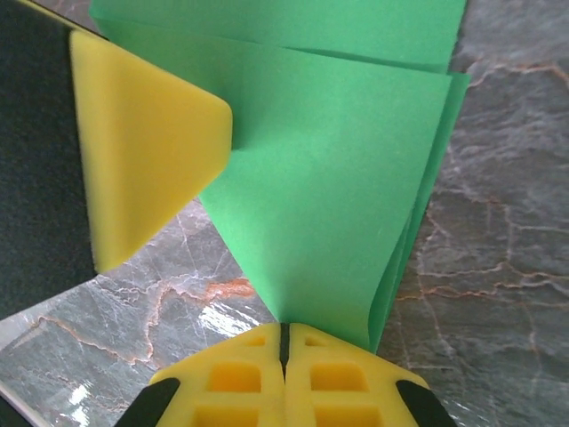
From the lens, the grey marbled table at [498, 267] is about 64 millimetres away.
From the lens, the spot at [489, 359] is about 70 millimetres away.
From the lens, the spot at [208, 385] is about 64 millimetres away.
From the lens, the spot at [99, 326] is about 155 millimetres away.
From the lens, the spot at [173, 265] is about 113 millimetres away.
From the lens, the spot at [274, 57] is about 72 millimetres away.
